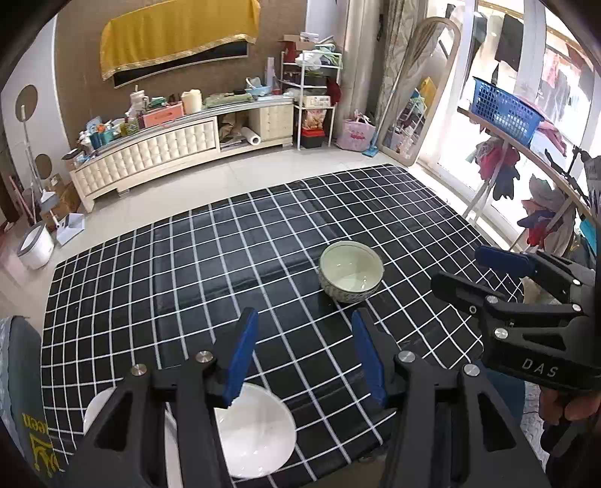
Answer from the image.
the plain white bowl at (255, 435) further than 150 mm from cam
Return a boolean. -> true
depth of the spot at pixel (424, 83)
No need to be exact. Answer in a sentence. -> The distance between the lens and the spot at pixel (424, 83) is 2092 mm.
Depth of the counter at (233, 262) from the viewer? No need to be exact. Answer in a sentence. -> From where the picture was taken, the counter at (233, 262) is about 414 mm away.
